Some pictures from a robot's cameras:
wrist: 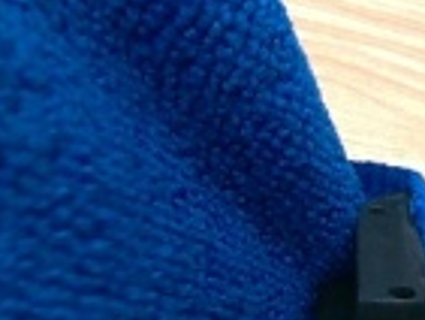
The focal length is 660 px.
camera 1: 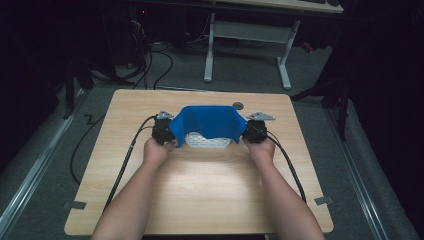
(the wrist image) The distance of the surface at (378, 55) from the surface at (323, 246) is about 177 mm.
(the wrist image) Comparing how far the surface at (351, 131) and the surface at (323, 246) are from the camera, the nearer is the surface at (323, 246).
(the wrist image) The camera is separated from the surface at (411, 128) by 223 mm.
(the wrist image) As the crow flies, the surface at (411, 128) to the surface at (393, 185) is 93 mm.
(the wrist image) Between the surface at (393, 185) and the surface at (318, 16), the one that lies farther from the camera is the surface at (318, 16).
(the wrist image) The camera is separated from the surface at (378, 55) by 259 mm.
